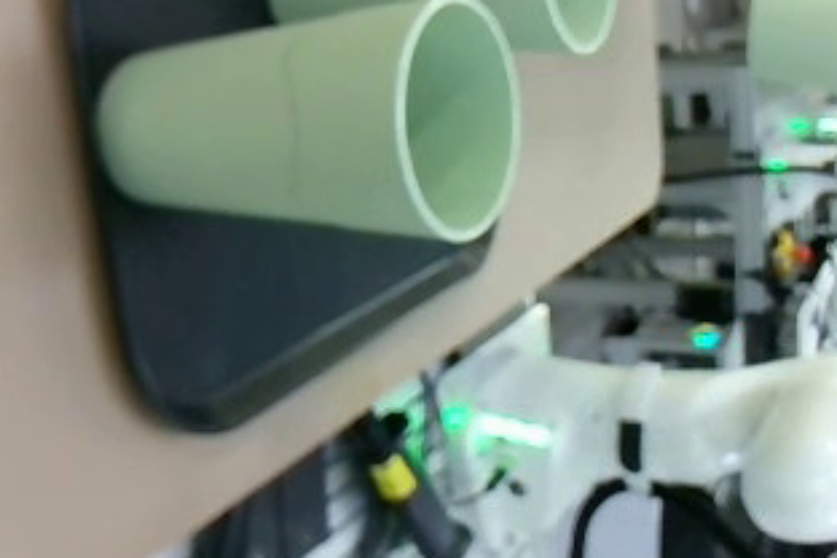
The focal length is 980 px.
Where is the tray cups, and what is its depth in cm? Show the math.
Position in the image: (315, 111)
Edge pixels: (291, 25), (330, 228)
Size in the image = √((330 − 291)² + (228 − 25)²) = 207 px
Physical size ≈ 7.4 cm
Depth = focal length × physical size / size in the image = 980 × 7.4 / 207 = 35.0 cm
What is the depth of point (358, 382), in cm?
56.3
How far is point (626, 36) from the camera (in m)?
0.925
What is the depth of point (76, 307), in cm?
38.2
